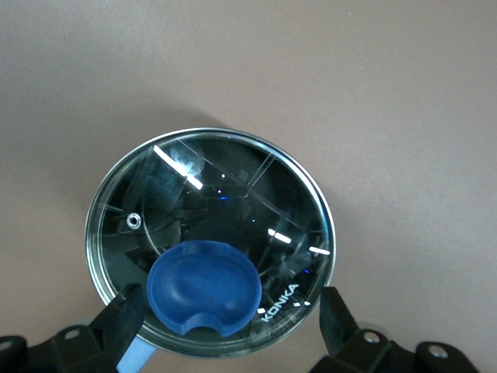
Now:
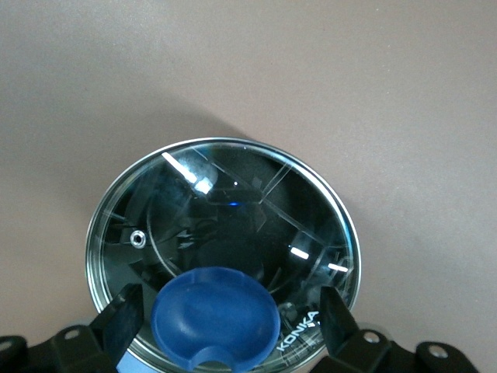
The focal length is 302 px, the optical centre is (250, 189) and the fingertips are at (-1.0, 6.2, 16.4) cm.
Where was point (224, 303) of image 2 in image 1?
[212, 273]
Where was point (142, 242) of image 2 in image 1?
[138, 223]
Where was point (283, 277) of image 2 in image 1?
[268, 259]
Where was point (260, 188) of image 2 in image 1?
[246, 180]
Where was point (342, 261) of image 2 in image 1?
[323, 244]
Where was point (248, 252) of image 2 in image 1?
[235, 236]
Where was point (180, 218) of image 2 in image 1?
[175, 210]
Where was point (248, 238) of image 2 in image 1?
[235, 224]
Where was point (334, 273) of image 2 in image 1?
[315, 256]
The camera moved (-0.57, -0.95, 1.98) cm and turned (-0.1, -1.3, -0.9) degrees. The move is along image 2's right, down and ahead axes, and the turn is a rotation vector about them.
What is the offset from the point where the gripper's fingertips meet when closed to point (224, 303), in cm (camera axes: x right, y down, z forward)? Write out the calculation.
Match in image 1: (212, 273)
Lens distortion: small
Without the rotation = (212, 273) rotated by (0.1, 1.3, 0.9) degrees = (218, 272)
Disparity in y = 272 - 303 = -31 px
Pixels from centre = 272 - 189 = 83 px
Depth = (focal length · move down - pixels from centre · move ahead) / disparity = (302 · (-0.95) - 83 · 1.98) / (-31) = (-286.9 - 164.34) / (-31) = -451.24 / (-31) = 14.6 cm
Right of the camera = (x - centre x) · depth / focal length = (224 - 250) · 14.6 / 302 = -1.3 cm
Down from the camera = (y - centre y) · depth / focal length = (303 - 189) · 14.6 / 302 = 5.5 cm
Offset = (right, down, depth) - fingertips = (-1.3, 5.5, 14.6) - (-1.0, 6.2, 16.4) = (-0.3, -0.7, -1.8) cm
Would the fingertips close on that exact spot? yes
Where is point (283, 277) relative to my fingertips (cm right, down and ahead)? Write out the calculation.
Match in image 1: (268, 259)
Lens distortion: small
Without the rotation = (268, 259) rotated by (0.1, 1.3, 0.9) degrees = (274, 259)
Disparity in y = 259 - 277 = -18 px
Pixels from centre = 259 - 189 = 70 px
Depth = (focal length · move down - pixels from centre · move ahead) / disparity = (302 · (-0.95) - 70 · 1.98) / (-18) = (-286.9 - 138.6) / (-18) = -425.5 / (-18) = 23.6 cm
Right of the camera = (x - centre x) · depth / focal length = (283 - 250) · 23.6 / 302 = 2.6 cm
Down from the camera = (y - centre y) · depth / focal length = (277 - 189) · 23.6 / 302 = 6.9 cm
Offset = (right, down, depth) - fingertips = (2.6, 6.9, 23.6) - (-1.0, 6.2, 16.4) = (3.6, 0.7, 7.2) cm
Would the fingertips close on that exact spot? no
